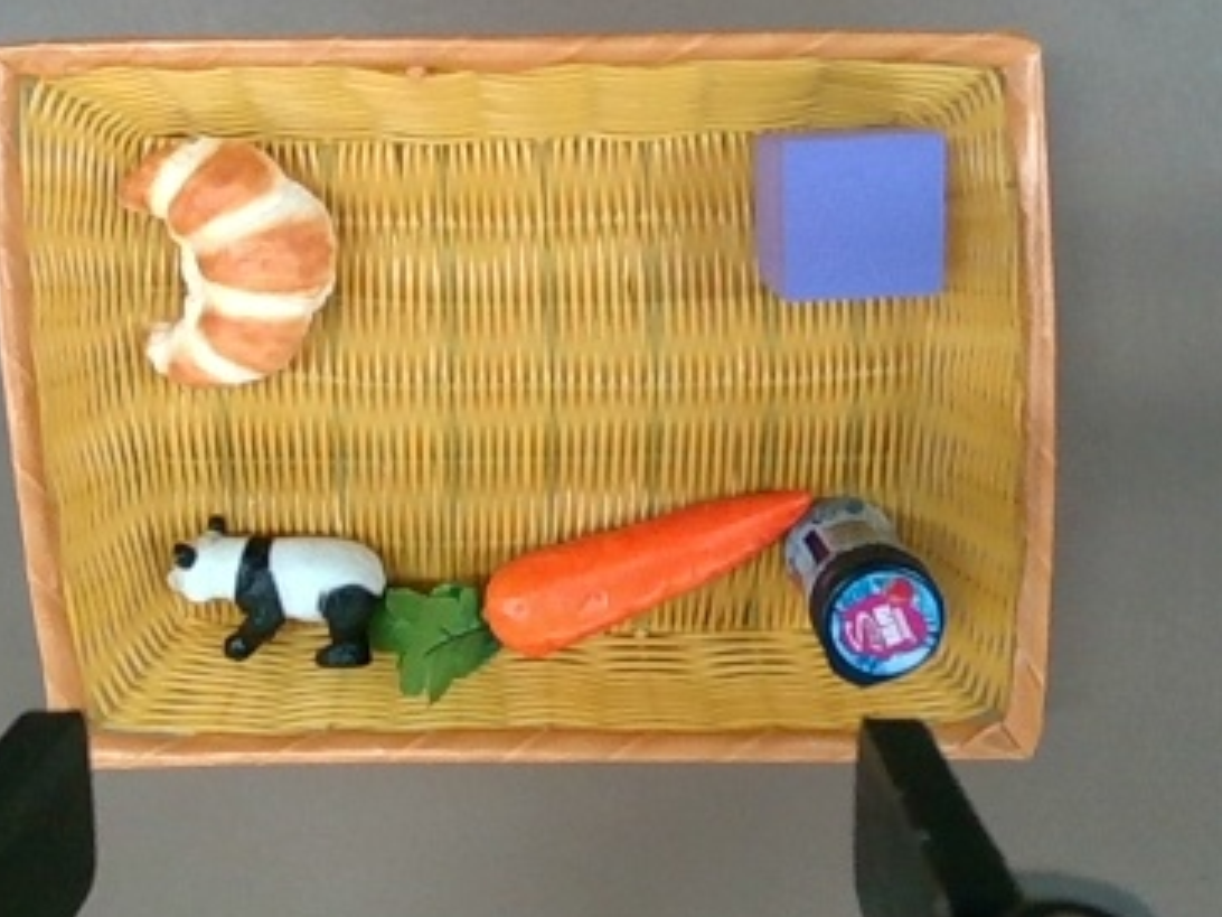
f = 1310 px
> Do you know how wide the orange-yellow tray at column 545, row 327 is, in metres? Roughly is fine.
0.28 m
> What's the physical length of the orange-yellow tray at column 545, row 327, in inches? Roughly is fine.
16 in
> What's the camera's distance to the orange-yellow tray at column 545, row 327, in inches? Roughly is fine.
22 in
